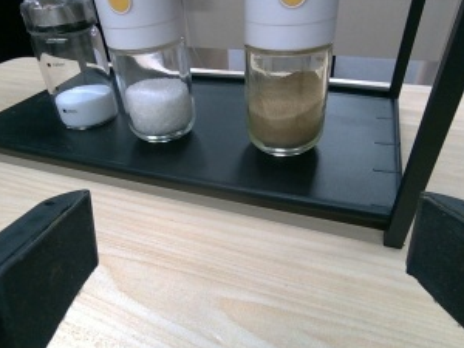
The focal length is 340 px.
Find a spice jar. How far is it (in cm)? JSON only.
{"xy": [288, 19], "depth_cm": 19.5}
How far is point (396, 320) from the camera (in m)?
0.16
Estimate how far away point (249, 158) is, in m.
0.26
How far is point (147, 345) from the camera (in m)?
0.16
